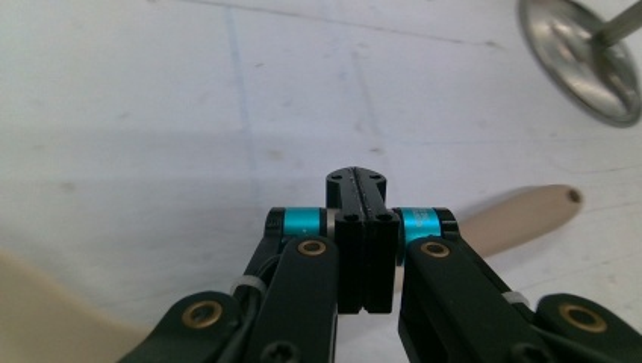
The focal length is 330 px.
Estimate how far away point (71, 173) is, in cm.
10.7
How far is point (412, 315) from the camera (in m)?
0.071
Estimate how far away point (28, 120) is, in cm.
10.8
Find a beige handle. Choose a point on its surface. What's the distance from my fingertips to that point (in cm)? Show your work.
Where the fingertips would meet: at (349, 203), depth ≈ 11.4 cm
Beige handle: at (532, 214), depth ≈ 17.7 cm
Forward = object depth − fingertip depth = 17.7 − 11.4 = 6.3 cm
Right of the fingertips ≈ 10.5 cm
Down from the fingertips ≈ 1.0 cm
Straight-line distance = √(forward² + right² + down²) = √(6.3² + 10.5² + 1.0²) = 12.3 cm
